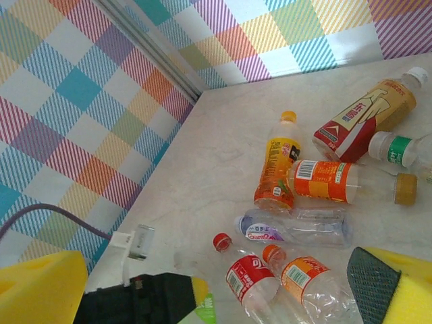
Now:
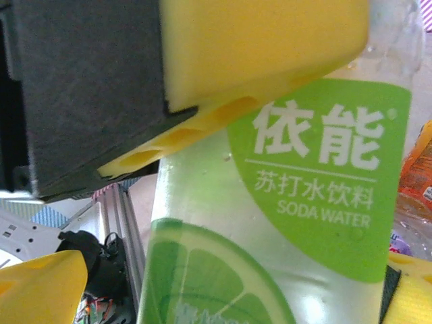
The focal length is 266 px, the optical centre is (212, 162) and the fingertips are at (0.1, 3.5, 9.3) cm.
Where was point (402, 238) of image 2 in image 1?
[272, 227]
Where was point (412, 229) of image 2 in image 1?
[275, 219]
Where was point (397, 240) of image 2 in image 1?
[270, 229]
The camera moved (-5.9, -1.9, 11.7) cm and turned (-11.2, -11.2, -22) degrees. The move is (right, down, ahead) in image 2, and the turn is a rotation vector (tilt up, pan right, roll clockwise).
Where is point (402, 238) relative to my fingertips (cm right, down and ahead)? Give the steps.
Match in image 1: (272, 227)
Lens distortion: small
Corrected for the turn = (272, 227) rotated by (11.2, 11.2, 22) degrees = (305, 205)
Shift in x = 305 - 402 = -97 px
Pixels from centre = 305 - 212 = 93 px
Depth = (focal length × move right - pixels from centre × move ahead) / shift = (266 × (-5.9) - 93 × 11.7) / (-97) = (-1569.4 - 1088.1) / (-97) = -2657.5 / (-97) = 27.4 cm
Right of the camera ≈ 19.8 cm
Down from the camera ≈ 7.9 cm
Offset = (right, down, depth) - fingertips = (19.8, 7.9, 27.4) - (0.1, 3.5, 9.3) = (19.7, 4.4, 18.1) cm
Would closing now pinch that exact spot? no
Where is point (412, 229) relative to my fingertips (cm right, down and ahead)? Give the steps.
Match in image 1: (275, 219)
Lens distortion: small
Corrected for the turn = (275, 219) rotated by (11.2, 11.2, 22) degrees = (312, 199)
Shift in x = 312 - 412 = -100 px
Pixels from centre = 312 - 212 = 100 px
Depth = (focal length × move right - pixels from centre × move ahead) / shift = (266 × (-5.9) - 100 × 11.7) / (-100) = (-1569.4 - 1170) / (-100) = -2739.4 / (-100) = 27.4 cm
Right of the camera ≈ 20.9 cm
Down from the camera ≈ 7.0 cm
Offset = (right, down, depth) - fingertips = (20.9, 7.0, 27.4) - (0.1, 3.5, 9.3) = (20.8, 3.5, 18.1) cm
Would closing now pinch that exact spot? no
